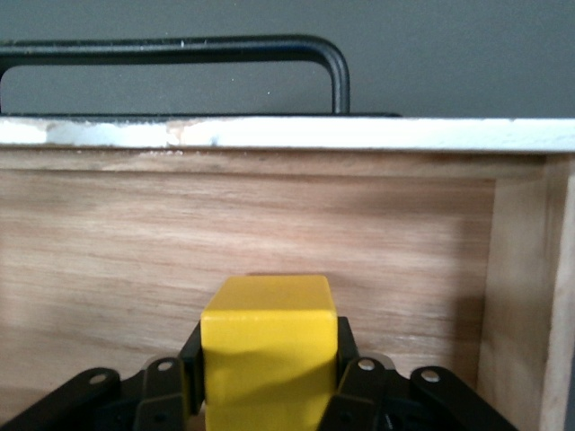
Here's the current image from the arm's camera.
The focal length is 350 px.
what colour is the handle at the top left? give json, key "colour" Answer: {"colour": "black"}
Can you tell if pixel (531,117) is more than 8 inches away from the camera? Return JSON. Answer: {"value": true}
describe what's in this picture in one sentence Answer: A black gripper holds a yellow block over an open wooden drawer with a black handle on its front.
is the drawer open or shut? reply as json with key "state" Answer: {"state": "open"}
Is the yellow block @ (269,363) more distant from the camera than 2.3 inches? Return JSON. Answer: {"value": true}
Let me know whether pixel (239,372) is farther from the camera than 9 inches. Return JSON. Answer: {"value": false}
